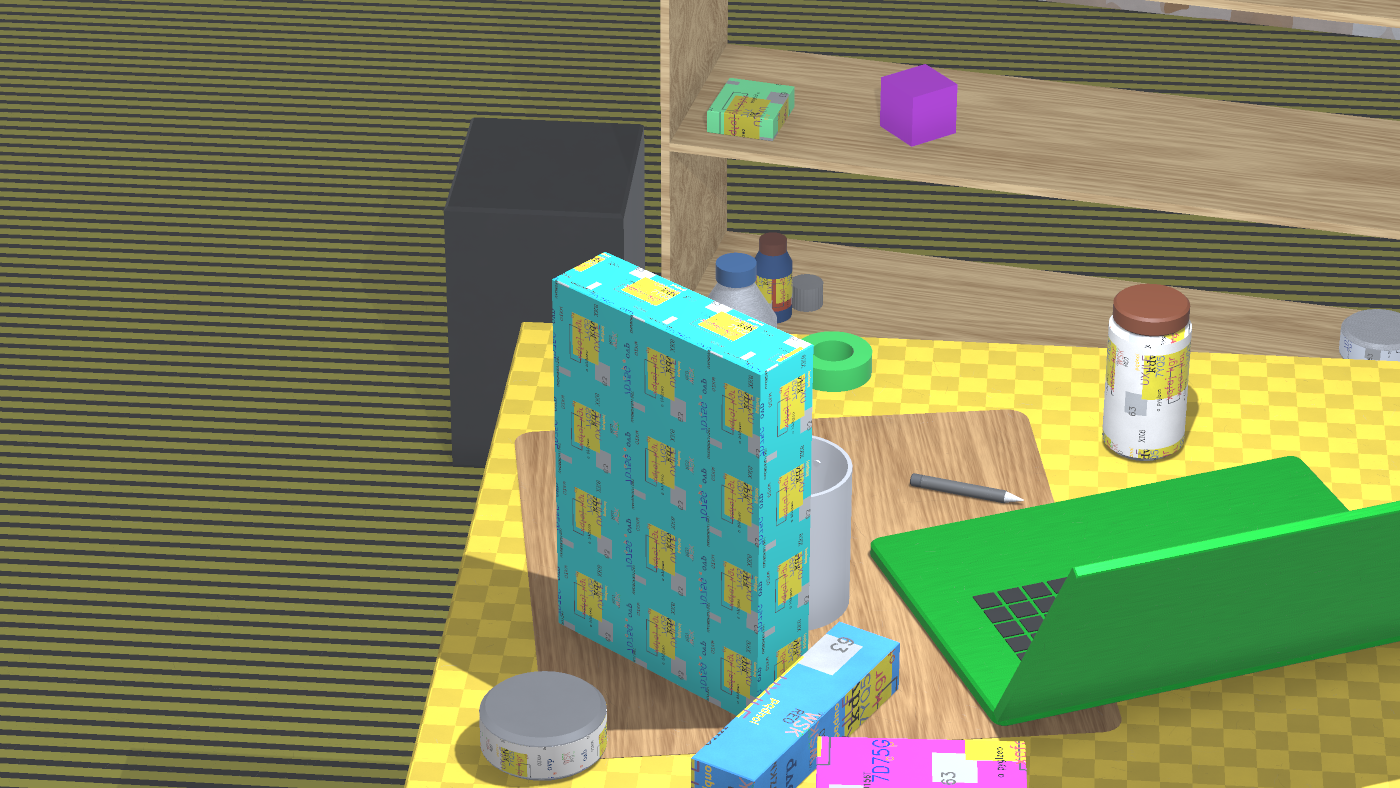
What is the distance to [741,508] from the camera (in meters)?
2.720

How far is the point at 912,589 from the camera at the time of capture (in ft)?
9.583

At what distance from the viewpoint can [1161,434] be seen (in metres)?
3.076

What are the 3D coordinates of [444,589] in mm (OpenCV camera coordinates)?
(-277, 212, 4492)

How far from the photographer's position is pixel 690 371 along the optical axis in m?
2.702

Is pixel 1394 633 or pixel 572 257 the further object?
pixel 572 257

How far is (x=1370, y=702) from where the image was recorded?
282.4 centimetres

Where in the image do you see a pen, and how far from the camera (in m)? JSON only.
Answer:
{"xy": [962, 488], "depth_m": 3.044}

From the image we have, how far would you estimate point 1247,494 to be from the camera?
119.28 inches

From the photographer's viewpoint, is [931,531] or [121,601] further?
[121,601]

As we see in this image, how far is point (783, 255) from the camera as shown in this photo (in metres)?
4.471

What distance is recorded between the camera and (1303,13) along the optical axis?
4.100 meters

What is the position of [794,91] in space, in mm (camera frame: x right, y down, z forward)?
(102, -326, 4463)

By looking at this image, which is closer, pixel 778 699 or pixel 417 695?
pixel 778 699

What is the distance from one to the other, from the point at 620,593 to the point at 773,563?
0.146 meters

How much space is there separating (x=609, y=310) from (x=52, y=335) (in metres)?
2.344

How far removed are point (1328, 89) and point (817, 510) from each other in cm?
283.4

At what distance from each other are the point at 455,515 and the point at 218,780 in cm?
54.5
